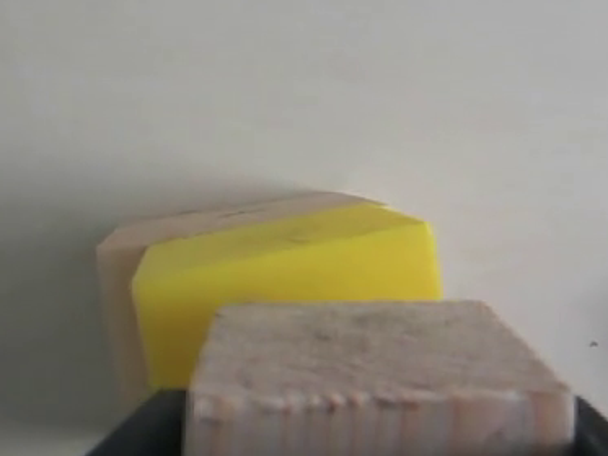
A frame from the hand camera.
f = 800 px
### What's the camera's distance to point column 467, row 142, in inches? A rough figure will do.
12 in

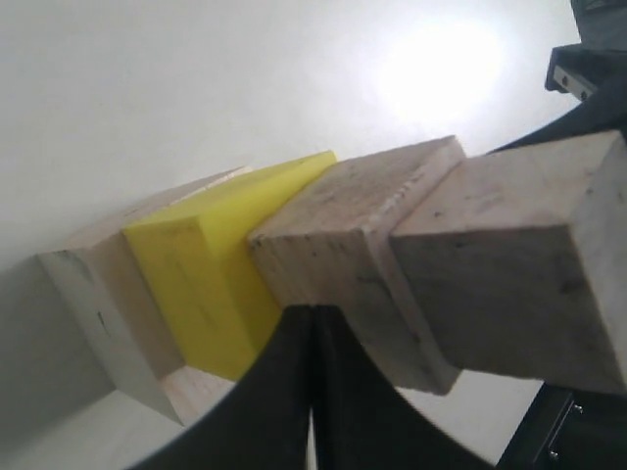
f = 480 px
### What's the camera's distance to point column 343, row 165, in inches? A rough figure will do.
6 in

